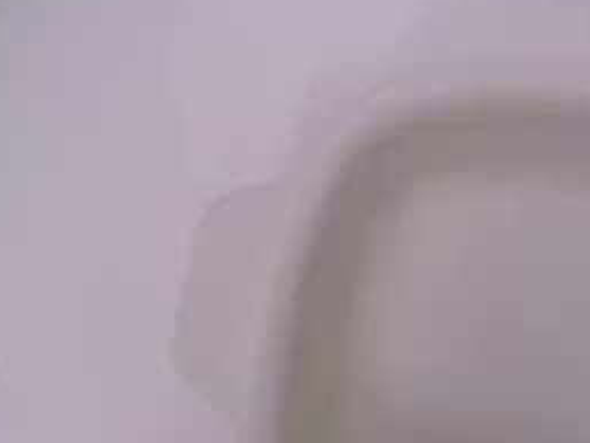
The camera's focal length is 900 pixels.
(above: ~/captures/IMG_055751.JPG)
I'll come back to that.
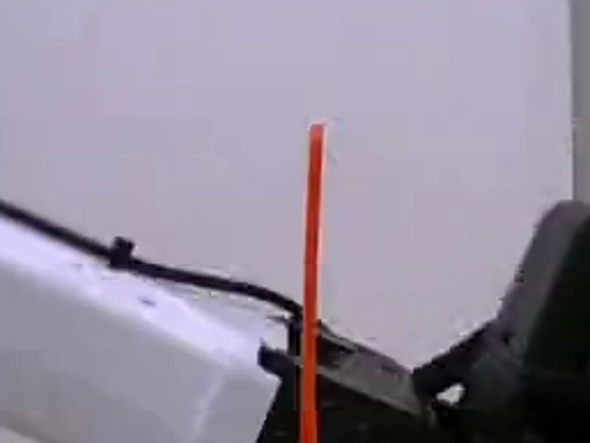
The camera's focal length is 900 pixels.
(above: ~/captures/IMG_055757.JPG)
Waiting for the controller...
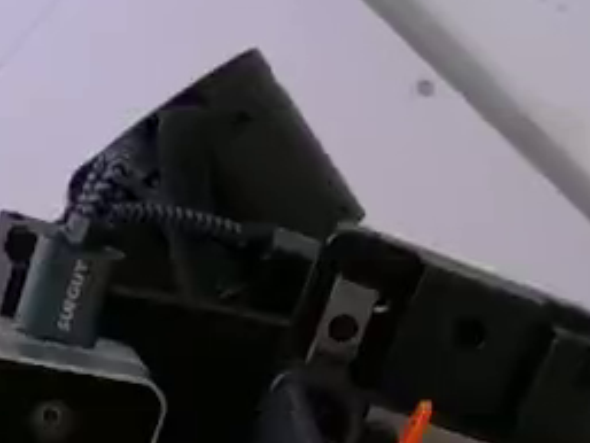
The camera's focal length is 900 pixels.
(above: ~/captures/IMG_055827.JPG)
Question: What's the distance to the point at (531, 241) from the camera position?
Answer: The depth is 90.4 cm.

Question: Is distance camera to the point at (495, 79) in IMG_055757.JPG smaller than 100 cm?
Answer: Yes

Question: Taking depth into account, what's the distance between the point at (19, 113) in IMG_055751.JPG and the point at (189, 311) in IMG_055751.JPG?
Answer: Roughly 11.0 cm.

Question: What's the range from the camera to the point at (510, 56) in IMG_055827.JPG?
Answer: Roughly 84.0 cm from the viewpoint.

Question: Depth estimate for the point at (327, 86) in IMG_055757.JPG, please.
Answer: It's about 81.2 cm away.

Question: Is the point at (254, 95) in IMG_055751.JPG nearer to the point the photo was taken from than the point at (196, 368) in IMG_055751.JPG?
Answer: No

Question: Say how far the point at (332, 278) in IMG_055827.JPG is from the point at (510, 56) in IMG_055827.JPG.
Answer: Close to 70.0 cm.

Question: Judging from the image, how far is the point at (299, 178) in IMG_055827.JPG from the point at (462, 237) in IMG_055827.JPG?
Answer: 66.4 cm or so.

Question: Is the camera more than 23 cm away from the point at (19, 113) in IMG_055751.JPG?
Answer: Yes

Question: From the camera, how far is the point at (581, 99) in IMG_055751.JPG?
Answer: 24.1 cm from the camera.

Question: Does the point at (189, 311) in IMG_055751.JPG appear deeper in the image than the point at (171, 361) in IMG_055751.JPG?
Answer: No

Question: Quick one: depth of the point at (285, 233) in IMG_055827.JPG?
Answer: Around 23.8 cm.

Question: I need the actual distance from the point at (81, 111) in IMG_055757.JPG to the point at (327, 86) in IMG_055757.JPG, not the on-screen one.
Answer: That's roughly 21.2 cm.

